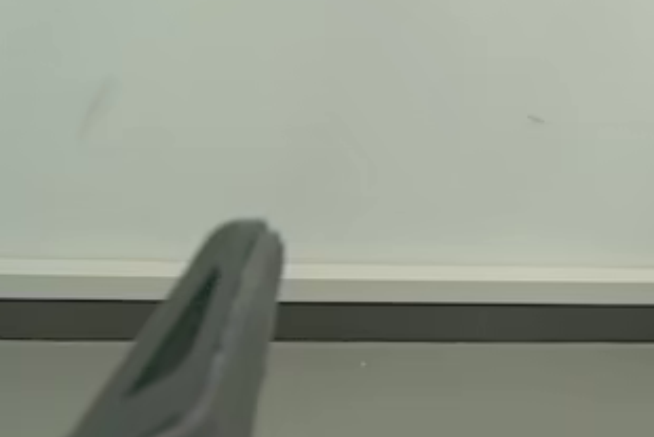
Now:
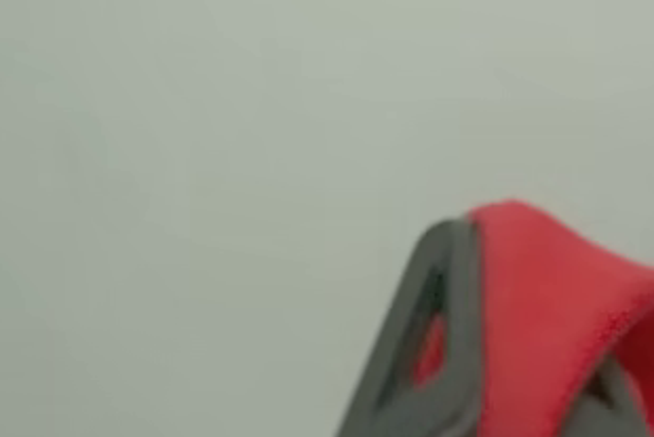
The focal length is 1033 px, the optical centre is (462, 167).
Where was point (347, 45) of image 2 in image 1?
out of view
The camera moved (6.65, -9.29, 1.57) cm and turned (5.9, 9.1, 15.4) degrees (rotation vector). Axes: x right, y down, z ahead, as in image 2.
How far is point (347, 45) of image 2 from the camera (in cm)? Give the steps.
Same point in image 1: out of view, so can't triangulate
Depth ≈ 58.7 cm
